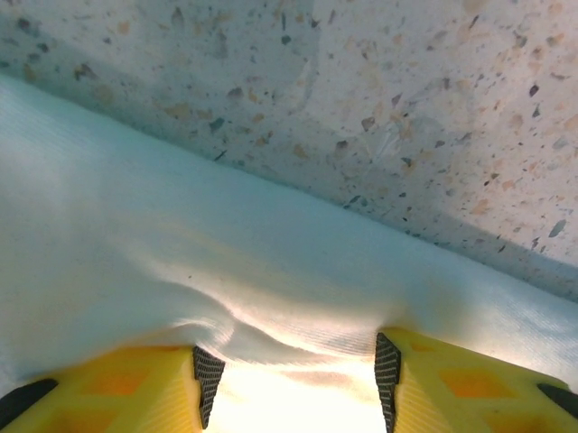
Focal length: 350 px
> Does the end effector need a leftward or rightward shift to align with the white cloth at (227, 262)?
left
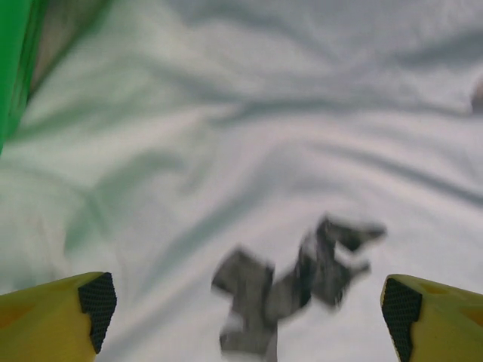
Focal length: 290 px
> Does the end effector need a leftward or rightward shift to align with the white t-shirt at (226, 136)?
left
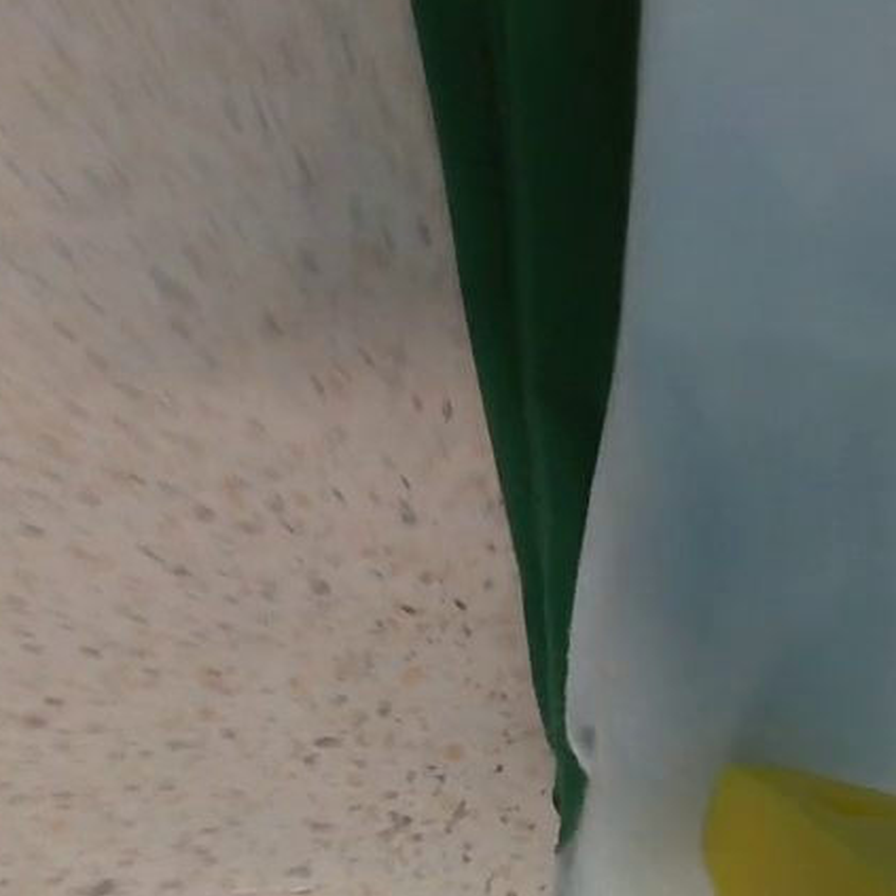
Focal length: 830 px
> Does the end effector need a leftward or rightward shift to align with the dark green t-shirt at (536, 301)?
right
